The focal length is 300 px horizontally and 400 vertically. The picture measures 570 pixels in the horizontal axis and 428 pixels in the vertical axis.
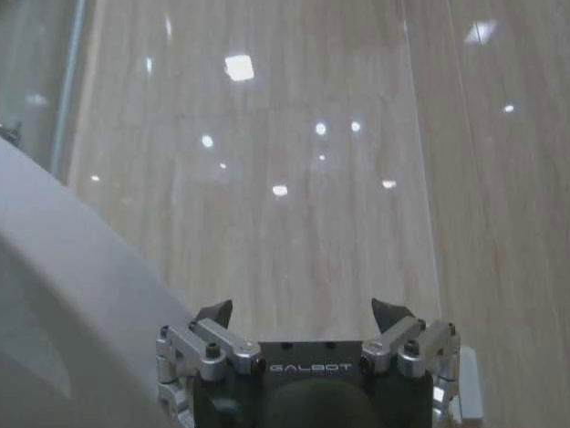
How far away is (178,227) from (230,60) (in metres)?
0.399

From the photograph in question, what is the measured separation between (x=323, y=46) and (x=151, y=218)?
597mm

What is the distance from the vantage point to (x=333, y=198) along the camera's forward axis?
73.2 centimetres

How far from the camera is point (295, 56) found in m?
0.851

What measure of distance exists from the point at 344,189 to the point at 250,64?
40.0 centimetres

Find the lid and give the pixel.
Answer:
(59, 297)

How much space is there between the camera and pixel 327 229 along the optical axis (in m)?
0.717

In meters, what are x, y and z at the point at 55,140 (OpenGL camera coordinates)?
(-0.681, 0.164, -0.877)

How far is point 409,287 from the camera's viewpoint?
660mm

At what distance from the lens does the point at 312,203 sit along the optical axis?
0.737 m

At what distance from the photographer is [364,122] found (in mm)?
764

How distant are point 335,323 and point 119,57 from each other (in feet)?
2.954

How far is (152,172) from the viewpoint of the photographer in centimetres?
82.7

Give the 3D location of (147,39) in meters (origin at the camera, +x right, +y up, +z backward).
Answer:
(-0.443, 0.420, -0.954)

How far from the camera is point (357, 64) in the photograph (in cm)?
81.1

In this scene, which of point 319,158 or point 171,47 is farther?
point 171,47

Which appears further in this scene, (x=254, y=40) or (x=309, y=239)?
(x=254, y=40)

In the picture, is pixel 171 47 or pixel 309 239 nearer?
pixel 309 239
